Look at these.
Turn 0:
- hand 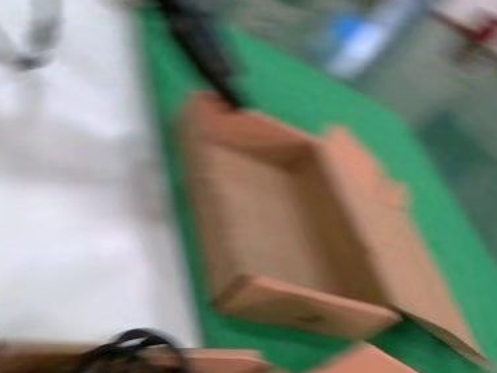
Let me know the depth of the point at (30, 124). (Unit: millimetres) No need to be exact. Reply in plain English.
470 millimeters, roughly.
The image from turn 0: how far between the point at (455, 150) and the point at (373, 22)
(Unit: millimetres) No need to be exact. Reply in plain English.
approx 1992 millimeters
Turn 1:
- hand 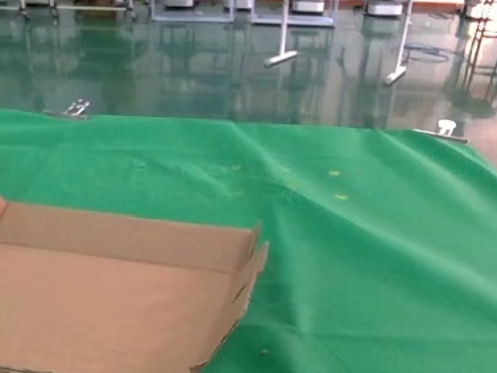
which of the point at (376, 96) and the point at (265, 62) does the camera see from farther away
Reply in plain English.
I'd go with the point at (265, 62).
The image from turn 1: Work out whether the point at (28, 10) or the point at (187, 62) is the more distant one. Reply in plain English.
The point at (28, 10) is further away.
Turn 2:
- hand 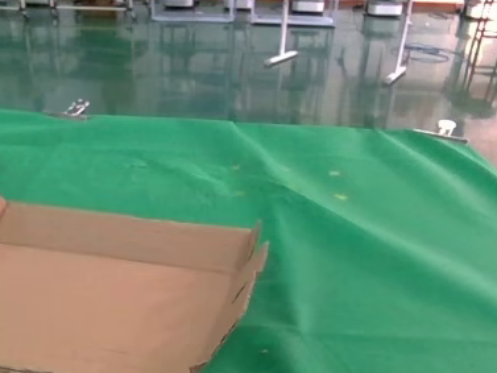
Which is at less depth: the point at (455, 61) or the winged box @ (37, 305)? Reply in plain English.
The closer one is the winged box @ (37, 305).
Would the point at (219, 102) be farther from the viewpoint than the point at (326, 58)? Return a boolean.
false
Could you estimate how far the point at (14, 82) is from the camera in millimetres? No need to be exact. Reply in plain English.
The depth is 3056 millimeters.
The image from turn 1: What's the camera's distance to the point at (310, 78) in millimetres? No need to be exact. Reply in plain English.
Looks like 3200 millimeters.
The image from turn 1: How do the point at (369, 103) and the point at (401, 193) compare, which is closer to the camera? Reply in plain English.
That would be the point at (401, 193).
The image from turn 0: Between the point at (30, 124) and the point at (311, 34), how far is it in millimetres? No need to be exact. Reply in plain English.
About 3917 millimeters.
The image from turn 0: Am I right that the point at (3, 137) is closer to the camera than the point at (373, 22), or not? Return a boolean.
true
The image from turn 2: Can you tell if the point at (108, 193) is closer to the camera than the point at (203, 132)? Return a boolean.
true
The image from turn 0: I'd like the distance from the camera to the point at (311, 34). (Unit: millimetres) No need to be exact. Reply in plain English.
Maybe 4169 millimeters.
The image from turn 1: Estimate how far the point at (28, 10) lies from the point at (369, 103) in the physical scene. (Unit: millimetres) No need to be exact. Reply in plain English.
Around 3523 millimeters, point to point.
